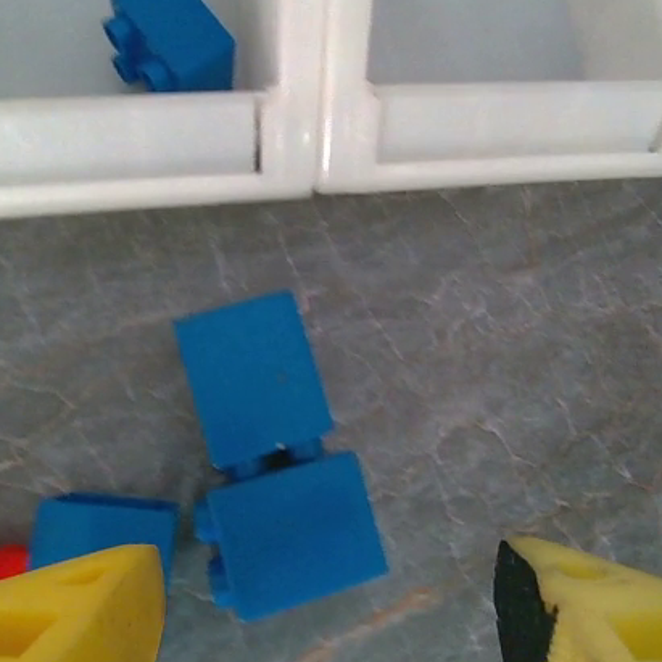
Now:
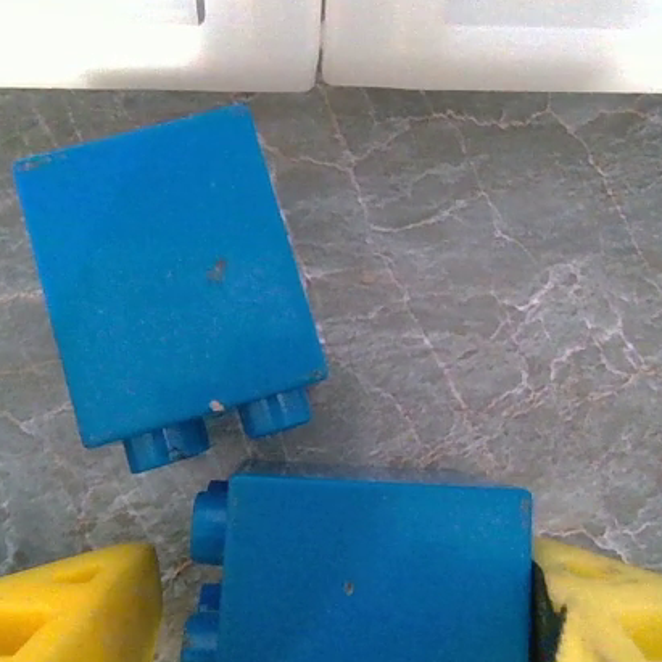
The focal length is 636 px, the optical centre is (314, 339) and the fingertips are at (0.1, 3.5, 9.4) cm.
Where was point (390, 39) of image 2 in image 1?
[352, 175]
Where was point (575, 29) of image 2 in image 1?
[444, 161]
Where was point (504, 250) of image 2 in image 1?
[416, 270]
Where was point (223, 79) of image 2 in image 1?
[264, 197]
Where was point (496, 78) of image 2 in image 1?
[406, 185]
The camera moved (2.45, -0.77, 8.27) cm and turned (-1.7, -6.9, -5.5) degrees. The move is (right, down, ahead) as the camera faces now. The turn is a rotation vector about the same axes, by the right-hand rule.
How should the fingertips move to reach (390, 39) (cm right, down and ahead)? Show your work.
In image 1: (352, 175)
Lens distortion: small
With the camera's turn undone = (352, 175) rotated by (1.7, 6.9, 5.5) degrees = (447, 160)
Disparity in y = 160 − 39 = 121 px
Pixels from centre = 160 − 339 = -179 px
Depth = (focal length × move down − pixels from centre × move ahead) ÷ disparity = (636 × (-0.77) − (-179) × 8.27) ÷ 121 = (-489.72 − (-1480.33)) ÷ 121 = 990.61 ÷ 121 = 8.2 cm
Right of the camera = (x − centre x) × depth ÷ focal length = (390 − 314) × 8.2 ÷ 636 = 1.0 cm
Down from the camera = (y − centre y) × depth ÷ focal length = (39 − 339) × 8.2 ÷ 636 = -3.9 cm
Offset = (right, down, depth) − fingertips = (1.0, -3.9, 8.2) − (0.1, 3.5, 9.4) = (0.9, -7.4, -1.2) cm
Is that point where the fingertips would close? no
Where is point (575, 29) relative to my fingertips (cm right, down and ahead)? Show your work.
In image 1: (444, 161)
Lens distortion: small
With the camera's turn undone = (444, 161) rotated by (1.7, 6.9, 5.5) degrees = (546, 152)
Disparity in y = 152 − 29 = 123 px
Pixels from centre = 152 − 339 = -187 px
Depth = (focal length × move down − pixels from centre × move ahead) ÷ disparity = (636 × (-0.77) − (-187) × 8.27) ÷ 123 = (-489.72 − (-1546.49)) ÷ 123 = 1056.77 ÷ 123 = 8.6 cm
Right of the camera = (x − centre x) × depth ÷ focal length = (575 − 314) × 8.6 ÷ 636 = 3.5 cm
Down from the camera = (y − centre y) × depth ÷ focal length = (29 − 339) × 8.6 ÷ 636 = -4.2 cm
Offset = (right, down, depth) − fingertips = (3.5, -4.2, 8.6) − (0.1, 3.5, 9.4) = (3.4, -7.7, -0.8) cm
Is that point where the fingertips would close? no
